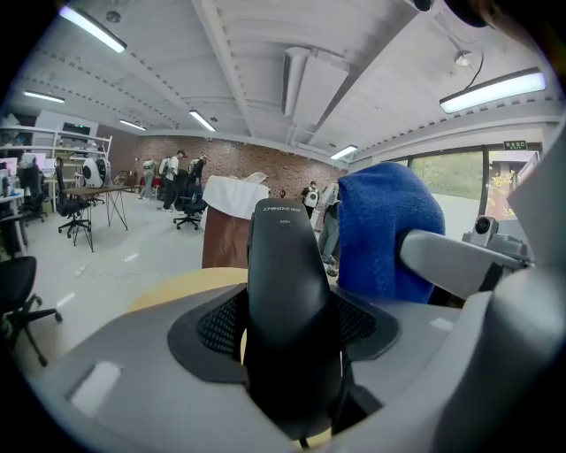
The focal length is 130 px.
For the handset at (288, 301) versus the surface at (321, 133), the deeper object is the surface at (321, 133).
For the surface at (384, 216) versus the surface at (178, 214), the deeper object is the surface at (178, 214).
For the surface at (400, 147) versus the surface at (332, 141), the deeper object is the surface at (332, 141).
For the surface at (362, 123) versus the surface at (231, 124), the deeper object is the surface at (231, 124).
